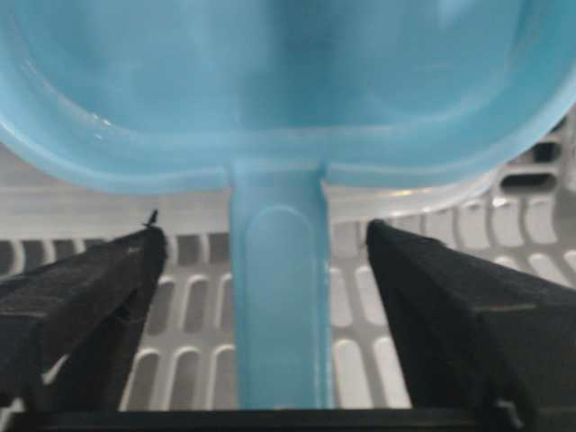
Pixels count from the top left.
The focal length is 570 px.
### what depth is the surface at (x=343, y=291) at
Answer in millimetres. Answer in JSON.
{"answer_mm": 223}

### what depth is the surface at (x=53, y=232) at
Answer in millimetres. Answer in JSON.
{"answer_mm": 234}

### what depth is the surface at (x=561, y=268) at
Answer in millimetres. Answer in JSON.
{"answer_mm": 217}

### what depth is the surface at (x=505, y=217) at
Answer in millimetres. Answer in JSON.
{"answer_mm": 238}

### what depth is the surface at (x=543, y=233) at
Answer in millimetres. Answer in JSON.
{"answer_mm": 232}

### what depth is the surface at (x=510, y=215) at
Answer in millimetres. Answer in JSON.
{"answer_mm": 238}

